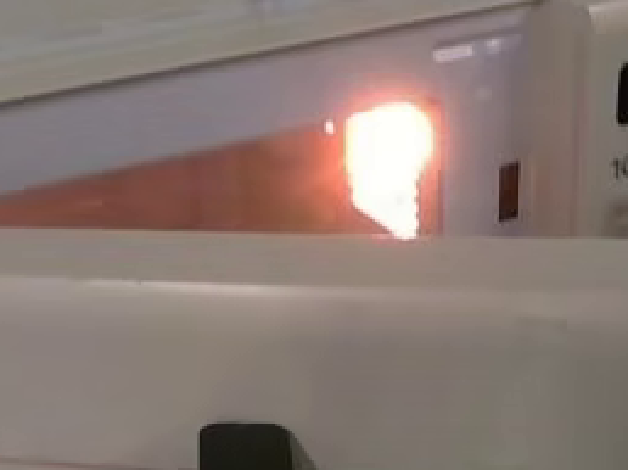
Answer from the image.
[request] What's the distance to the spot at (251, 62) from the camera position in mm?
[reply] ~293mm
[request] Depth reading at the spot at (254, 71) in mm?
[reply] ~291mm
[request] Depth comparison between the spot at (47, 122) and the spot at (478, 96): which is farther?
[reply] the spot at (478, 96)
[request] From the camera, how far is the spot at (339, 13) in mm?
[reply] ~333mm
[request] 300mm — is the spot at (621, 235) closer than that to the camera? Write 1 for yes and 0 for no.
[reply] 0
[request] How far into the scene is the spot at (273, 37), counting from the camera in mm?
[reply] ~310mm
